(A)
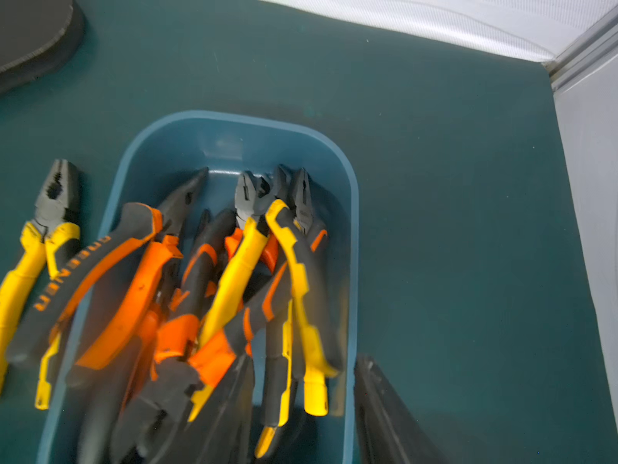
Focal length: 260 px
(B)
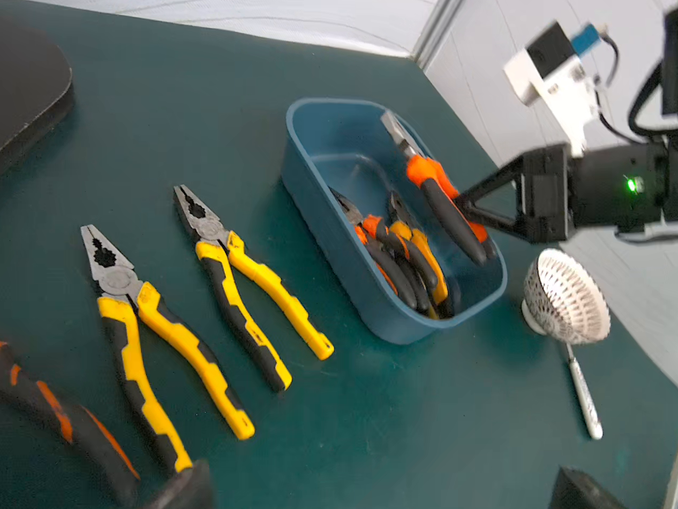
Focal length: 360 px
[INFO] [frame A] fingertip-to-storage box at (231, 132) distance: 0.177 metres
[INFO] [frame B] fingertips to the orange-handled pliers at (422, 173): 0.254 metres
